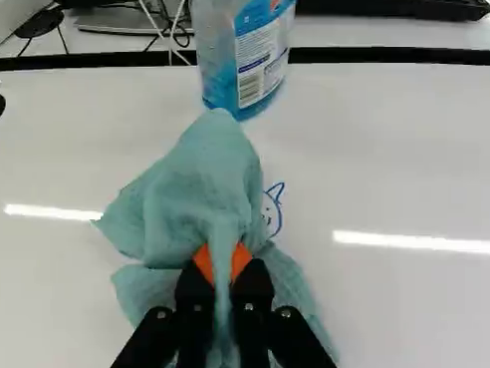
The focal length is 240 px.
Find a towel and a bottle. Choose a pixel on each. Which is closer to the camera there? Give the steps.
Towel: pixel (199, 195), depth ≈ 15.0 cm
Bottle: pixel (242, 8), depth ≈ 18.9 cm
Depths: 15.0 < 18.9
Closer to the camera: towel
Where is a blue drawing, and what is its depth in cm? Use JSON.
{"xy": [270, 210], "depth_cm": 23.2}
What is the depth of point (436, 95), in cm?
28.0
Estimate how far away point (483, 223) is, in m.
0.210
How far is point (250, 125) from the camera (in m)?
0.281
